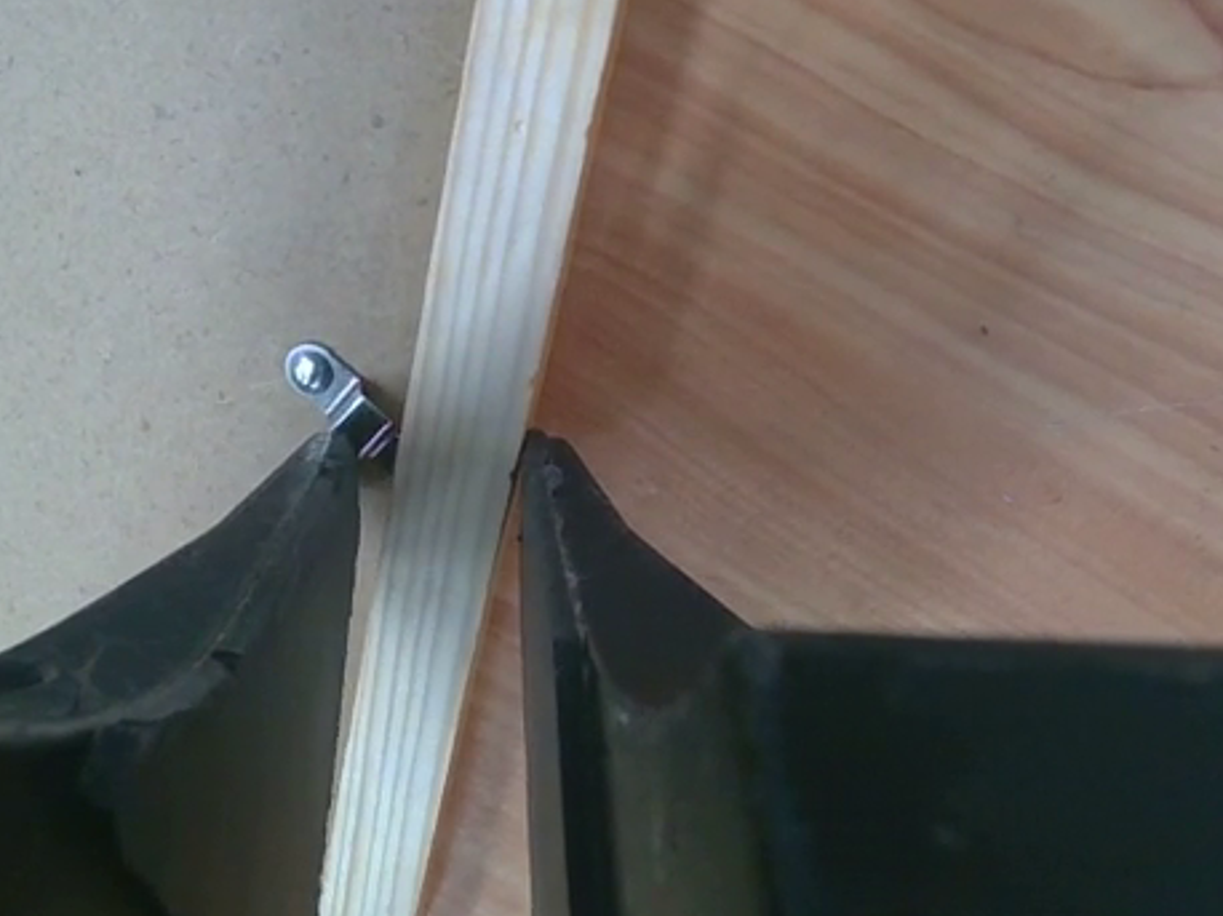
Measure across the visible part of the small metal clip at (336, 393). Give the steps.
Actual size ≈ 1.9 cm
Edge pixels: (295, 349), (391, 453)
Apparent size = √((391 − 295)² + (453 − 349)²) = 142 px
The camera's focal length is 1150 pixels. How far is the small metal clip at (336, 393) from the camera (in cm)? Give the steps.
Depth = focal length × actual size / apparent size = 1150 × 1.9 / 142 = 15.4 cm
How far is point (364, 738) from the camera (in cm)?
16.5
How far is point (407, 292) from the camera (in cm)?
14.6
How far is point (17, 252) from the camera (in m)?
0.156
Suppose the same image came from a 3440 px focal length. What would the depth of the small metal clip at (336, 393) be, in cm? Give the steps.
Depth = focal length × actual size / apparent size = 3440 × 1.9 / 142 = 46.0 cm
